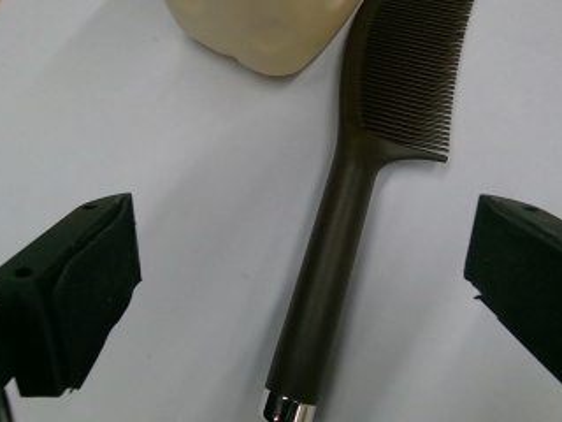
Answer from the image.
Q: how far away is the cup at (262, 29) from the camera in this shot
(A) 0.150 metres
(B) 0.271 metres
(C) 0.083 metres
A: (A) 0.150 metres
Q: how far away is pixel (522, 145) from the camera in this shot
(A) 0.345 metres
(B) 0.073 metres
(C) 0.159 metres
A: (C) 0.159 metres
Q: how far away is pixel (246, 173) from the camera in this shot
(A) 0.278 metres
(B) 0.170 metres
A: (B) 0.170 metres
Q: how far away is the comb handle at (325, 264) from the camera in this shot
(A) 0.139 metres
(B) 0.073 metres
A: (A) 0.139 metres
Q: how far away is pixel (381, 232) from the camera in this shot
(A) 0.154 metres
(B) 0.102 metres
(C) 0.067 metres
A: (A) 0.154 metres
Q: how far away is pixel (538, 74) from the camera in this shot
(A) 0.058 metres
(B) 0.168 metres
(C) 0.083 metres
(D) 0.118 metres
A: (B) 0.168 metres
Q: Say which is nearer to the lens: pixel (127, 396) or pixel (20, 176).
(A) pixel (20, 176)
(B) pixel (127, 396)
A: (B) pixel (127, 396)
